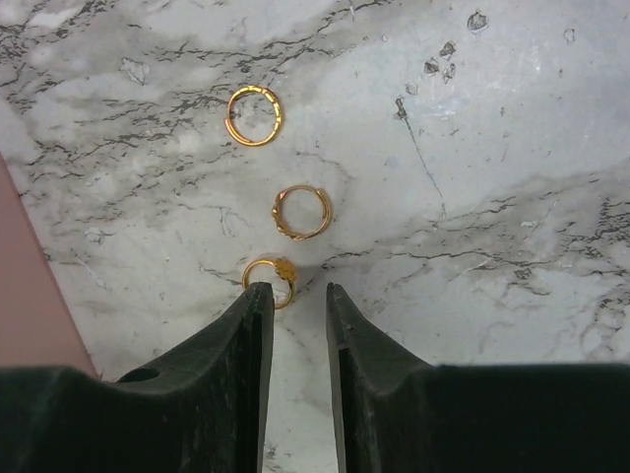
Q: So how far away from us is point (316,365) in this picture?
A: Around 17.4 centimeters.
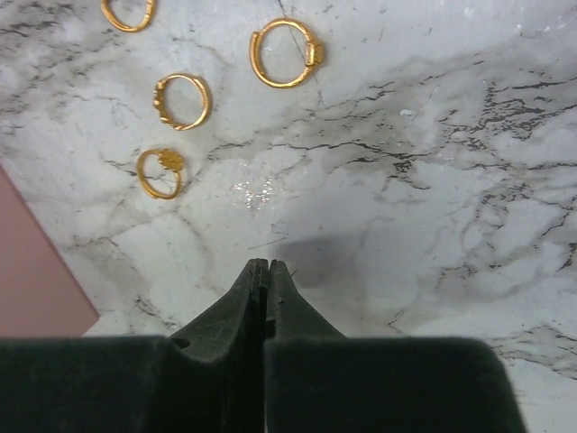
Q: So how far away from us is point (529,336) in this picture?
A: Around 14.7 centimeters.
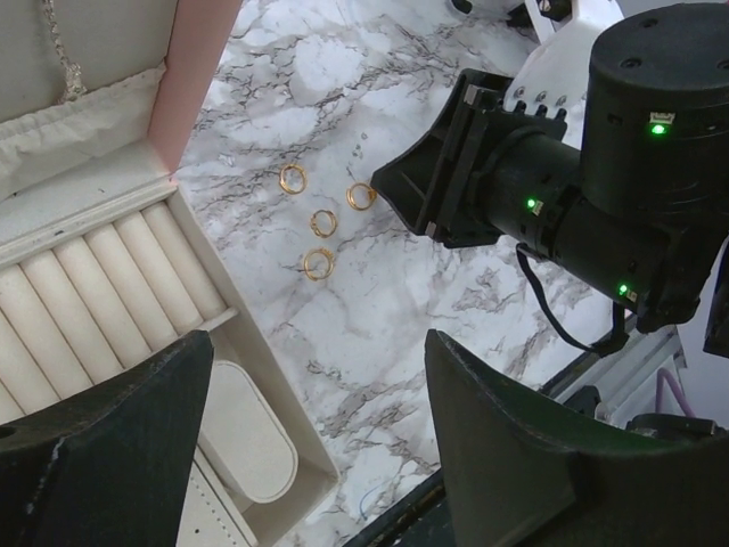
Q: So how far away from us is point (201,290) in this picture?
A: Around 22.6 centimeters.
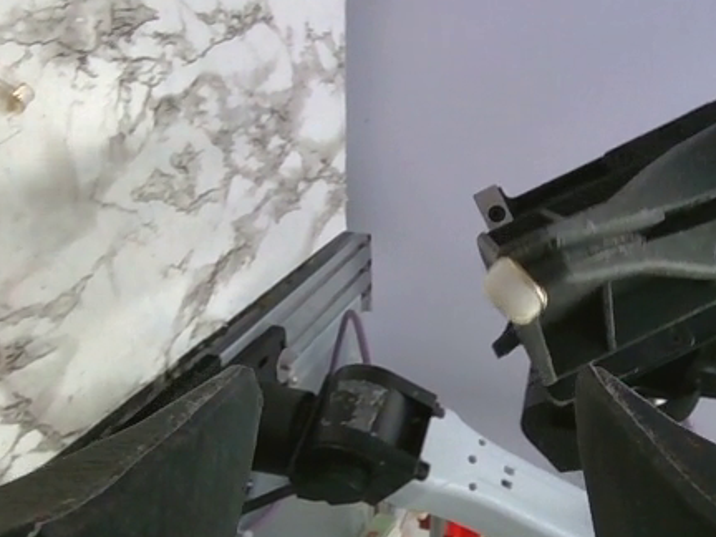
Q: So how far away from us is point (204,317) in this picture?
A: Around 50.1 centimeters.
